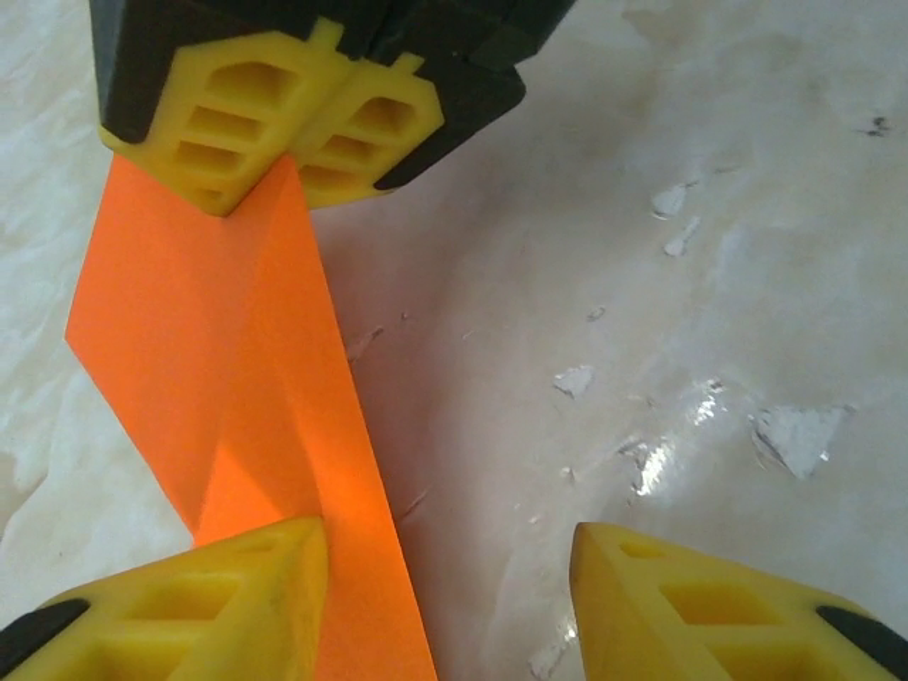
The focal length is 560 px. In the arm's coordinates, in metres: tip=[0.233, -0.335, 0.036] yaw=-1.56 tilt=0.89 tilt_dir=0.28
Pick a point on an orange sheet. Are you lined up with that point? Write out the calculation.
Orange sheet: at (203, 329)
Spot straight below the gripper: (484, 554)
Error right in the image ≈ -0.051 m
Error up in the image ≈ 0.042 m
Image right, in the arm's axes = (cos(yaw), sin(yaw)) = (cos(-1.56), sin(-1.56)) = (0.011, -1.000)
Image up, in the arm's axes = (-sin(yaw), cos(yaw)) = (1.000, 0.011)
Move = error right × image right + error up × image up = -0.051 × (0.011, -1.000) + 0.042 × (1.000, 0.011) = (0.041, 0.051) m
Target = tip + move = (0.233, -0.335) + (0.041, 0.051) = (0.274, -0.284) m
Distance to move = √(0.041² + 0.051²) = 0.065 m
Lined up (within 0.02 m)? 0.065 ≥ 0.02, so no
